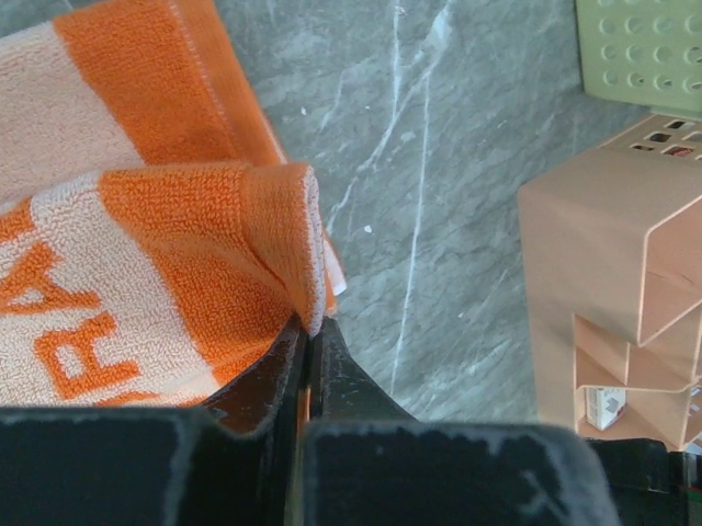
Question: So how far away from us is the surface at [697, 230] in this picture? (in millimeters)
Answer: 273 mm

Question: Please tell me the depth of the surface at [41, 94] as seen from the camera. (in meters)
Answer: 0.159 m

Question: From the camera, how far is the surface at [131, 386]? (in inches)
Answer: 7.3 in

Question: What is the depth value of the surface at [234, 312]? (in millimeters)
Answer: 169 mm

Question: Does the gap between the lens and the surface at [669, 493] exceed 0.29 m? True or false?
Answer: False

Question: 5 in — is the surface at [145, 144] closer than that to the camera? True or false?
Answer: False

